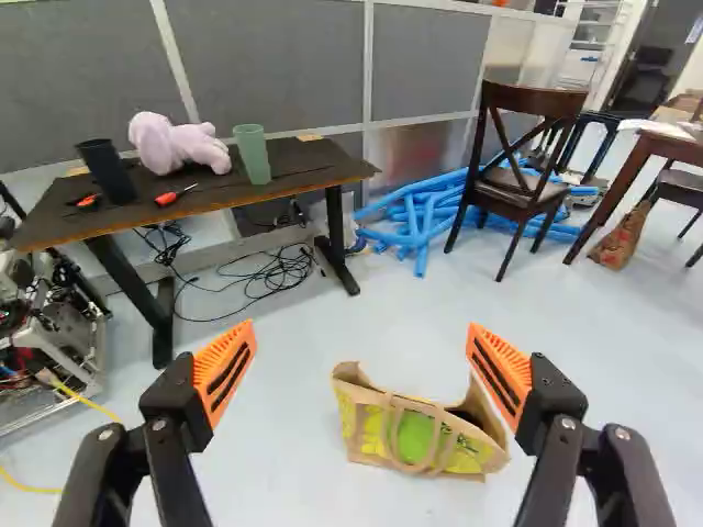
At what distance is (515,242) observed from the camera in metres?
1.389

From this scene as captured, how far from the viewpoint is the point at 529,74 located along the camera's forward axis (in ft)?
5.767

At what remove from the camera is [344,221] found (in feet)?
4.892

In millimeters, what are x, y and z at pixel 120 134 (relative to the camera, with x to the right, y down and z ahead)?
(-912, -528, 968)

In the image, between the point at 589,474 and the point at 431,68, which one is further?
the point at 431,68

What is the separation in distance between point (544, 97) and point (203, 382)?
49.00 inches

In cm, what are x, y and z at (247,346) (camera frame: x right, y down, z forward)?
(-7.2, 4.5, 16.5)

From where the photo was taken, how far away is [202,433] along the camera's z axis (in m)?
0.119

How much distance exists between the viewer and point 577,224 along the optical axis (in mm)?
1960

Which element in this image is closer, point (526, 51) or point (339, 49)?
point (339, 49)

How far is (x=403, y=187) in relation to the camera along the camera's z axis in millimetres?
1850

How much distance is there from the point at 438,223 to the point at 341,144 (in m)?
0.820

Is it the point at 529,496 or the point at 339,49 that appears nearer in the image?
the point at 529,496

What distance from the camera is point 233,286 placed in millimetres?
1451

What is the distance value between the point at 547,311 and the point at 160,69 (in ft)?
6.403

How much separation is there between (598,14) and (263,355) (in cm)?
938.8

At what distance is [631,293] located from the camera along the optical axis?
1.434m
